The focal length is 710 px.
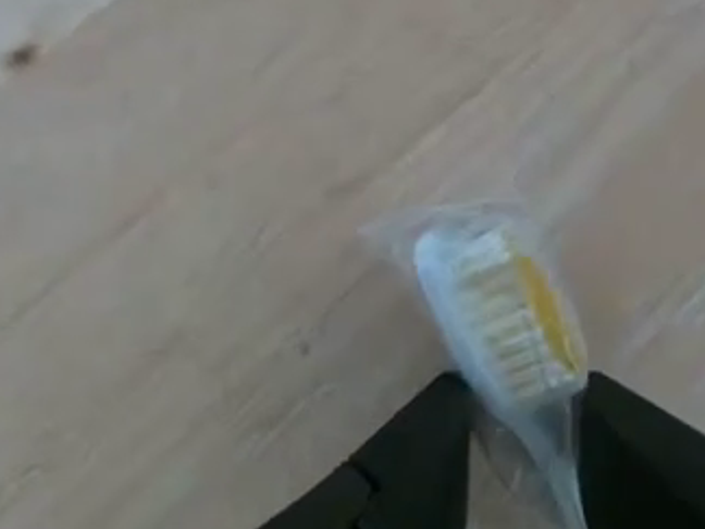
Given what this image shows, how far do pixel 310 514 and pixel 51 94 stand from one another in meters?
0.070

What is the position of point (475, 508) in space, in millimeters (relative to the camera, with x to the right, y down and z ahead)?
(17, 33, 94)

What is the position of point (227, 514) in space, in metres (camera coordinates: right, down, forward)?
(-0.017, 0.034, 0.098)

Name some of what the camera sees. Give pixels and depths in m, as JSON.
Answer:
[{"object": "plastic-wrapped toothbrush", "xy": [497, 310], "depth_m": 0.093}]

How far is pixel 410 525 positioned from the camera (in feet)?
0.202

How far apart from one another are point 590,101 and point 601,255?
2.3 centimetres

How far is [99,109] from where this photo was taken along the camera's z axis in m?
0.102

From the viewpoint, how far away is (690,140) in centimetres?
10.3

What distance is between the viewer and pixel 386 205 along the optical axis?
10.2cm

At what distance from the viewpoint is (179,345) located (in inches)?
3.94

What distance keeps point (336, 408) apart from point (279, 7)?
5.8cm

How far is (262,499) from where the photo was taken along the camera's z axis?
0.098 m

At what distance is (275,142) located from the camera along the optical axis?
4.03 inches

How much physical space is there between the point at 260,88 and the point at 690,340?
2.89 inches

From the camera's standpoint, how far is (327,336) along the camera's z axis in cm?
10.0
